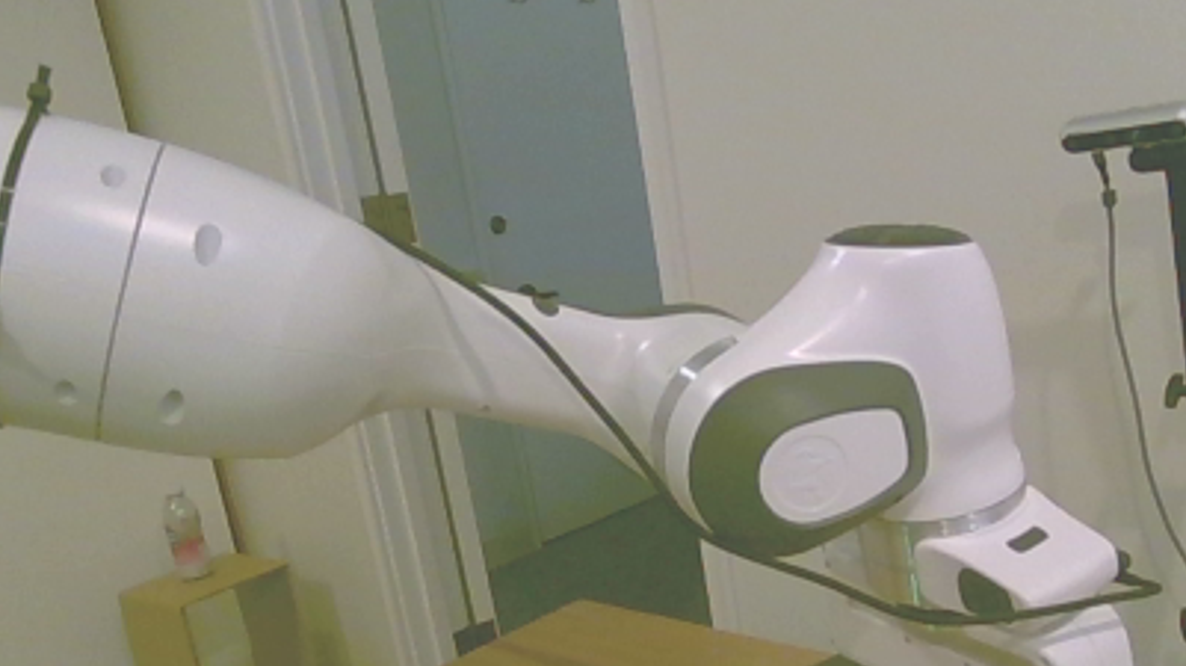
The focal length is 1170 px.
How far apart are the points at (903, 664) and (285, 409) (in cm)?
35.6
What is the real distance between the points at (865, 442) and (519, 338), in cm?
17.3
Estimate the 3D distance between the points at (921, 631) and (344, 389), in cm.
32.2
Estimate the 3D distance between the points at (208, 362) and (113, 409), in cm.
3.5
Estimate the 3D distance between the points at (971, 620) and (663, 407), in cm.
17.7
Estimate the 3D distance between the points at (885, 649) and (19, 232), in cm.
44.6
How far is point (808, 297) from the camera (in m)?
0.510
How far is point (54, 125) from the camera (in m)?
0.379
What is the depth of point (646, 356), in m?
0.564
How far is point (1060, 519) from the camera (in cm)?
55.8
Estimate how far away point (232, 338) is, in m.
0.383
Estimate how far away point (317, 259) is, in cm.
40.2
